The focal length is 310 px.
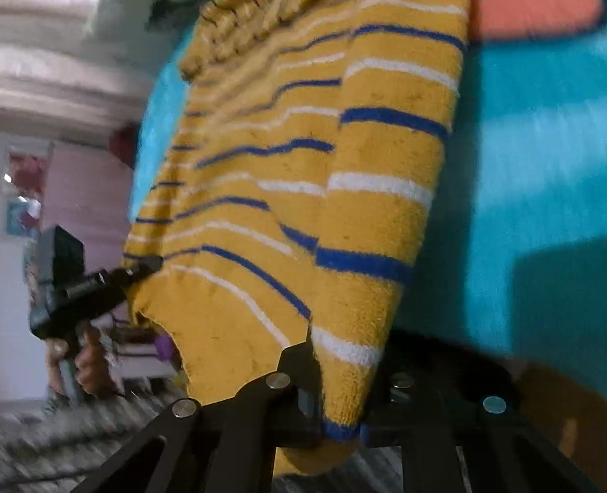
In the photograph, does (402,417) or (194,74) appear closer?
(402,417)

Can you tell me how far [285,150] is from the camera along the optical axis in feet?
0.479

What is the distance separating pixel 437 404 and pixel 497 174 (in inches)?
3.16

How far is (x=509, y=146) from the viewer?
3.41 inches

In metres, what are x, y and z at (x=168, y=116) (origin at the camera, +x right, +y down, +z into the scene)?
(-0.252, -0.234, 0.481)

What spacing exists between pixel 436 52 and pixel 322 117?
0.199 ft

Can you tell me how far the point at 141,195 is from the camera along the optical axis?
57.6 cm

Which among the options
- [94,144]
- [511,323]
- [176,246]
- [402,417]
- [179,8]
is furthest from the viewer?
[94,144]

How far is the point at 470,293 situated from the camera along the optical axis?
99 millimetres

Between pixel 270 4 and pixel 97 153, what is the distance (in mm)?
1872

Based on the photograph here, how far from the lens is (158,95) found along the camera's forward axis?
621 millimetres

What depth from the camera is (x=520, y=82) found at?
0.080 meters

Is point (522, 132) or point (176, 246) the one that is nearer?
point (522, 132)

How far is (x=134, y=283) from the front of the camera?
0.291 m

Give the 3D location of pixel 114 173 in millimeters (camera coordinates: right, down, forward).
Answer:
(-1213, -449, 1632)

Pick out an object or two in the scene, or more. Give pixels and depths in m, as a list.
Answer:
- blanket [585, 158]: 0.064 m
- sweater [317, 138]: 0.129 m

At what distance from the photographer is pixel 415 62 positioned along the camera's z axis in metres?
0.081

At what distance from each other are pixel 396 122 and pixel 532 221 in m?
0.057
